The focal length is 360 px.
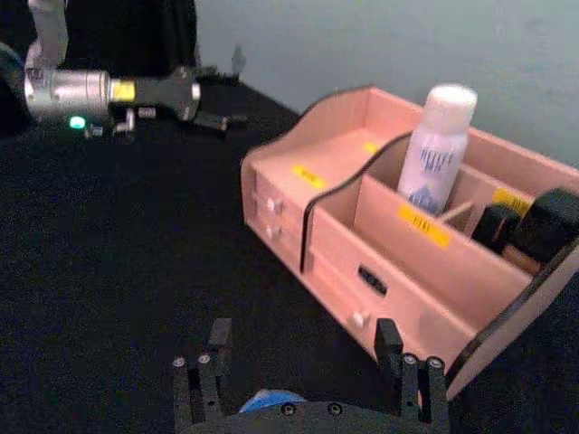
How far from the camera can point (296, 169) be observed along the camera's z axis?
1.248 feet

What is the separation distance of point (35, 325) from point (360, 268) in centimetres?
29.0

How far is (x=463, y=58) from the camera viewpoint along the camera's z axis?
42.3 cm

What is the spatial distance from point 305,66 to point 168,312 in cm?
51.5

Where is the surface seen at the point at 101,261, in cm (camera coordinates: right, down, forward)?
(-19.8, 4.8, 37.8)

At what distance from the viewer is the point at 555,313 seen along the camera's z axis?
34.3 centimetres

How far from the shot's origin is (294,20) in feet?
2.097

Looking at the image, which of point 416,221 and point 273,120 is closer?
point 416,221

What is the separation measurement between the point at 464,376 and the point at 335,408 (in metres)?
0.190

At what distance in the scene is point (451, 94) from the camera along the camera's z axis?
0.261 meters

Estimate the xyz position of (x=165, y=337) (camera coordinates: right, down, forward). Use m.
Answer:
(-0.107, 0.105, 0.310)

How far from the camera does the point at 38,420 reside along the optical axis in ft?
0.835

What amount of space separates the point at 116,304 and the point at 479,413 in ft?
1.057

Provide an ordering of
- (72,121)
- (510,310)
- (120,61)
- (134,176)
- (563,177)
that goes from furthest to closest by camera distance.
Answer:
(120,61), (134,176), (72,121), (563,177), (510,310)

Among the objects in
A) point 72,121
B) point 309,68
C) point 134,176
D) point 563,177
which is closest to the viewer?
point 563,177

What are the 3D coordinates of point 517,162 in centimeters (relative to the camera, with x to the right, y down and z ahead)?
(20.9, -5.0, 32.1)

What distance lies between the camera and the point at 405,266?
32.3cm

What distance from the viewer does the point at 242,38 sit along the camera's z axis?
2.604 feet

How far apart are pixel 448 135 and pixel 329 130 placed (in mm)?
183

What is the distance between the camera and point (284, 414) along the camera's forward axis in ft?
0.328

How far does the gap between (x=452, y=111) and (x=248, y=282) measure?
0.784 ft

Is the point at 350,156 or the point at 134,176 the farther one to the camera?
the point at 134,176

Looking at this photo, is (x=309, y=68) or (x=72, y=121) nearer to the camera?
(x=72, y=121)
